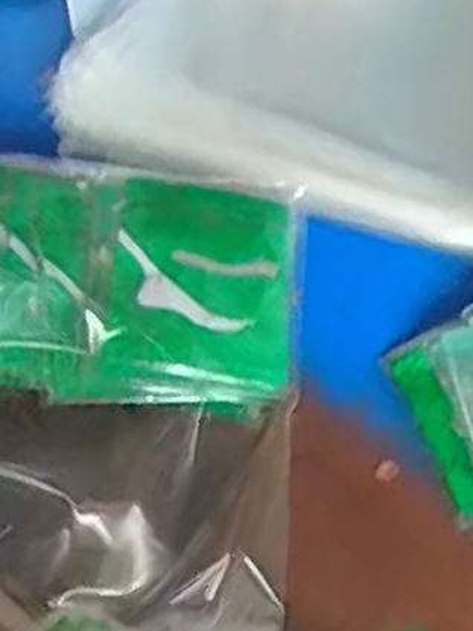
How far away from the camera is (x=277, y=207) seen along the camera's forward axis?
0.562 meters

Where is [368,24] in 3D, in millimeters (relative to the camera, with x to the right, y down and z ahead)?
(119, -263, 859)

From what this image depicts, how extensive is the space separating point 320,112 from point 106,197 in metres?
0.420

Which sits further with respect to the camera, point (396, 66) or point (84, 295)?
point (396, 66)

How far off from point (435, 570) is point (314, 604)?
0.060 metres

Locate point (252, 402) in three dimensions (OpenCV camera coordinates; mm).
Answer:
(8, 45, 488)

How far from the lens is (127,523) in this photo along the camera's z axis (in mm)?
452

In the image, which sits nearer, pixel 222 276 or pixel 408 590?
pixel 408 590

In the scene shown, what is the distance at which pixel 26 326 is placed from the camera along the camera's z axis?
0.487m

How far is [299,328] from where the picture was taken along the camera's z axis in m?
0.515

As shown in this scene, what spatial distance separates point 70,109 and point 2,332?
214 mm

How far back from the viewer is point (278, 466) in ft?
1.512

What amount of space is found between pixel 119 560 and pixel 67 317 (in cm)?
13.0

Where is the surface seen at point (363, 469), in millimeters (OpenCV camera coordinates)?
(64, 78, 475)

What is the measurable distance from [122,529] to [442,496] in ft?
0.519

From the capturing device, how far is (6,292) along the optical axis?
19.59 inches

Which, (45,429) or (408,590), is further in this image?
(45,429)

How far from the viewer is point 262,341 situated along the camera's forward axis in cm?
50.4

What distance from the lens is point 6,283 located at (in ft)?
1.643

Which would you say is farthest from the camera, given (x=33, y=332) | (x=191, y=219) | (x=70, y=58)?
(x=70, y=58)

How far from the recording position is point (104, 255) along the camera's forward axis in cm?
51.4

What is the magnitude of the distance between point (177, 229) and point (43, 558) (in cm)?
19.5

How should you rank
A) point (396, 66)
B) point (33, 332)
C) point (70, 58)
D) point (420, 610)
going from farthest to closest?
point (396, 66) > point (70, 58) > point (33, 332) > point (420, 610)
